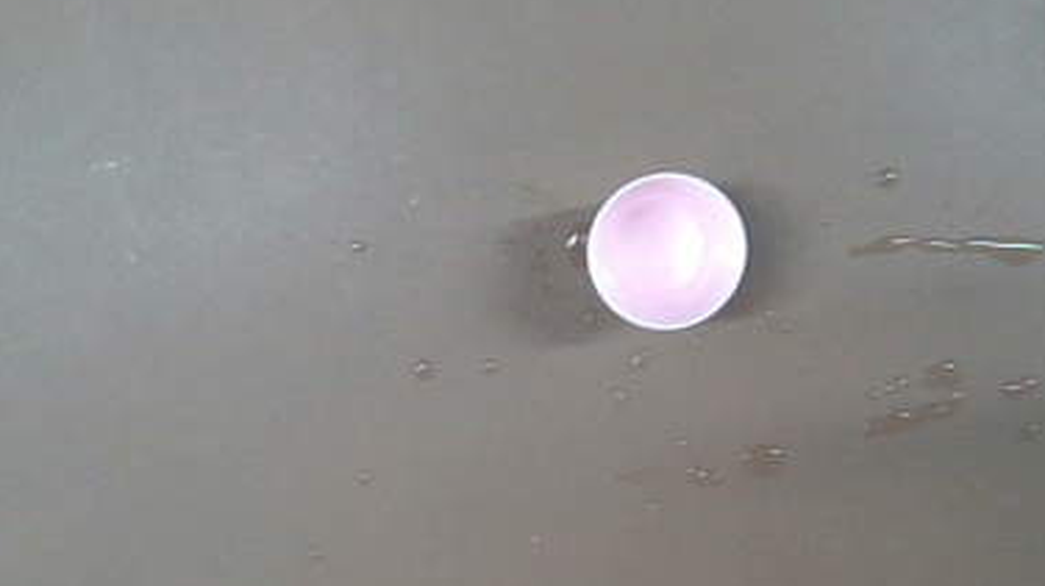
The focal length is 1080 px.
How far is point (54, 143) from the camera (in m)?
0.61
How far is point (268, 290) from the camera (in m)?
0.62
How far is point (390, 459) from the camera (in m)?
0.64
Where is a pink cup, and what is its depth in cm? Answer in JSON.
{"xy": [668, 251], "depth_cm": 59.5}
